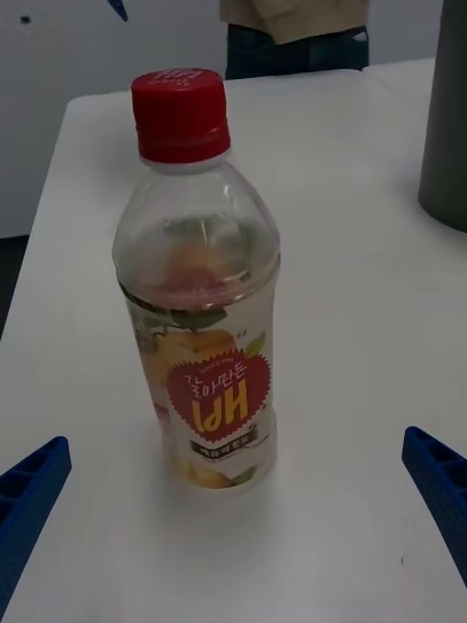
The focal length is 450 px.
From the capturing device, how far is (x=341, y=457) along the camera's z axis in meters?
0.26

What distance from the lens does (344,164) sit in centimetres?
58.9

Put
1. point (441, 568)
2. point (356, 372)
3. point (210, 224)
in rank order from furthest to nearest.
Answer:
point (356, 372) → point (441, 568) → point (210, 224)

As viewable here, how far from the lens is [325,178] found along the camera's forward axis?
56.1cm

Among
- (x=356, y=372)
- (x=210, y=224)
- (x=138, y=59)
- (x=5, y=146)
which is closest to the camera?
(x=210, y=224)

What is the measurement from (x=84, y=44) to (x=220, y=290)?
169.1 cm

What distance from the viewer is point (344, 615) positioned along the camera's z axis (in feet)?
0.66

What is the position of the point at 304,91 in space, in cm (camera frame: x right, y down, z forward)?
(13.5, -41.7, 85.5)

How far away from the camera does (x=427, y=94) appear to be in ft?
2.58

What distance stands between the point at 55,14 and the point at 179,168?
5.543 ft

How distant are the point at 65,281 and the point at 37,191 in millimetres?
1594

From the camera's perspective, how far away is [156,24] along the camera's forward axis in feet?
4.91

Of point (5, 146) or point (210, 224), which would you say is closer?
point (210, 224)

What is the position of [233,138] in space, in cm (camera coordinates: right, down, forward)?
(0.0, -25.9, 67.6)

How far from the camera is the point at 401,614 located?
0.660ft

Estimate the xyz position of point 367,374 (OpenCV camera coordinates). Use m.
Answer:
(0.094, 0.044, 0.314)

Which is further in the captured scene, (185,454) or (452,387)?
(452,387)

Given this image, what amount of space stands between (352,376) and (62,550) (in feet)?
0.68

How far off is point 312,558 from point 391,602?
4.0 cm

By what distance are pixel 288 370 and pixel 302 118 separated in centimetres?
55.2

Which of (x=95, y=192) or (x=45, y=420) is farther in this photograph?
(x=95, y=192)

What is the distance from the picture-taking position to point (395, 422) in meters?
0.28

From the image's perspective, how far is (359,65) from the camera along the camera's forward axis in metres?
1.01
